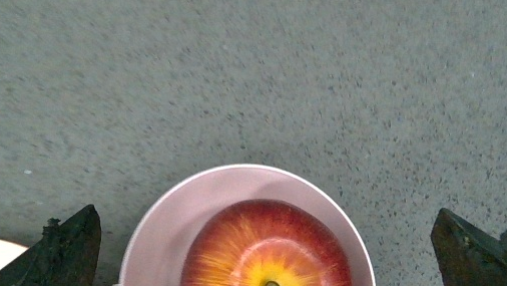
| gripper approach distance the bowl at (170, 225) | 84 mm. |
| the bowl at (170, 225) vertical misalignment, end effector frame | 74 mm down. |
| the bowl at (170, 225) L-R distance from jaws | 39 mm to the left. |
